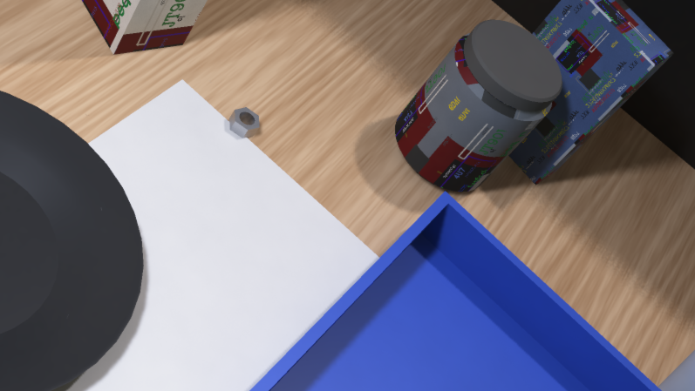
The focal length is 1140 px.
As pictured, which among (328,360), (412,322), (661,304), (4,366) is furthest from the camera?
(661,304)

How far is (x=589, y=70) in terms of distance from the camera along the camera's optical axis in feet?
2.92

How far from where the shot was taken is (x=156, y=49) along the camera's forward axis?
84.5 centimetres

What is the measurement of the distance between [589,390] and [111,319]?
0.37m

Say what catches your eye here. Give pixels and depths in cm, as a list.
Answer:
- nut (241, 126): 82.5 cm
- box (590, 70): 89.0 cm
- jar (478, 105): 83.4 cm

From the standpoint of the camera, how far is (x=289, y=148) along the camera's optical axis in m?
0.85

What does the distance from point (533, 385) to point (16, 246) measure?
0.37 meters

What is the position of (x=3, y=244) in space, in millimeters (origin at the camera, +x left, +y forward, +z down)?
(205, 681, 29)

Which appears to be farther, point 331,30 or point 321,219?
point 331,30

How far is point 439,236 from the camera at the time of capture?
0.85m

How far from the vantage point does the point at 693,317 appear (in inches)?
37.73

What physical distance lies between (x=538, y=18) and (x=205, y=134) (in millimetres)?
409

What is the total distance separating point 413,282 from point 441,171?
104 mm

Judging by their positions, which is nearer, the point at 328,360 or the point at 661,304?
the point at 328,360

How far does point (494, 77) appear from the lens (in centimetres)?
82.1

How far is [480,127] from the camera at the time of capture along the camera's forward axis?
0.84 m

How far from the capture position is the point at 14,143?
2.359 feet

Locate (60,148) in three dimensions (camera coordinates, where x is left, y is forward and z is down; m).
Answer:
(0.183, 0.727, -0.030)
